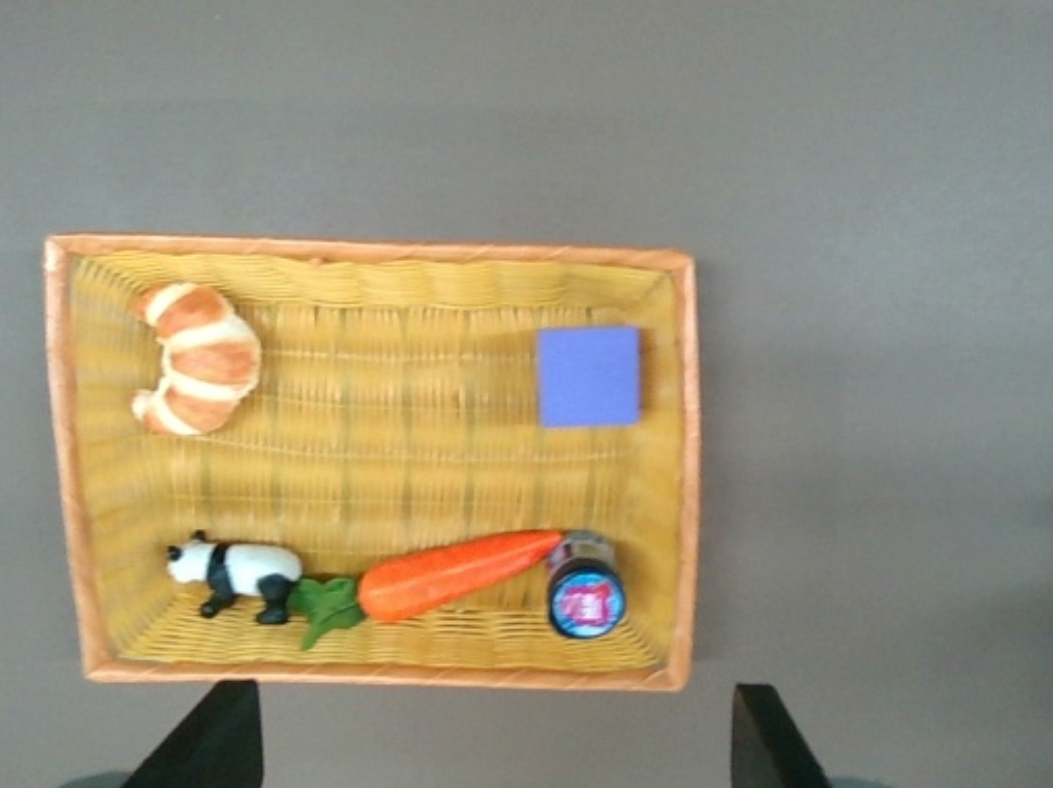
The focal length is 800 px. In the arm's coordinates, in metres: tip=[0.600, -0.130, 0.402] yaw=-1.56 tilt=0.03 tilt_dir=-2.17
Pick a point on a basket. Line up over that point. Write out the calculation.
Basket: at (385, 439)
Going straight down, the gripper lands at: (516, 457)
Offset right in the picture ≈ -0.091 m
Offset up in the picture ≈ 0.015 m
Picture right, in the arm's axes = (cos(yaw), sin(yaw)) = (cos(-1.56), sin(-1.56)) = (0.011, -1.000)
Picture up, in the arm's axes = (-sin(yaw), cos(yaw)) = (1.000, 0.011)
Move = offset right · picture right + offset up · picture up = -0.091 · (0.011, -1.000) + 0.015 · (1.000, 0.011) = (0.014, 0.091) m
Target = tip + move = (0.600, -0.130) + (0.014, 0.091) = (0.614, -0.039) m
Distance to move = √(0.014² + 0.091²) = 0.092 m
Lined up to begin with (within 0.02 m)? 0.092 ≥ 0.02, so no
